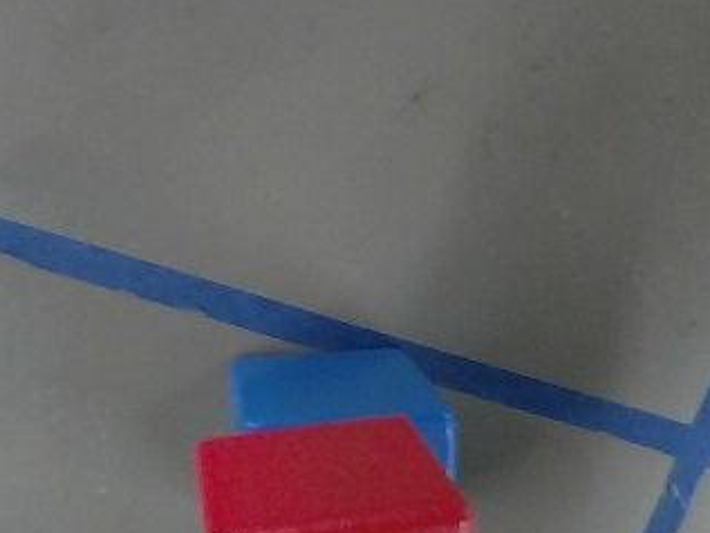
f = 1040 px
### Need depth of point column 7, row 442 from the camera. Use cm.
27.0

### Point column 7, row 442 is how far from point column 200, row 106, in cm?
10.3

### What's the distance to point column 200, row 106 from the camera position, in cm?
26.1

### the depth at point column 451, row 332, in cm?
28.7

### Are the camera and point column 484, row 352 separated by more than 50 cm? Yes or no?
no

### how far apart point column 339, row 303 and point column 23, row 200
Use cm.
8.6

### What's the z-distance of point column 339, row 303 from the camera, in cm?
27.9

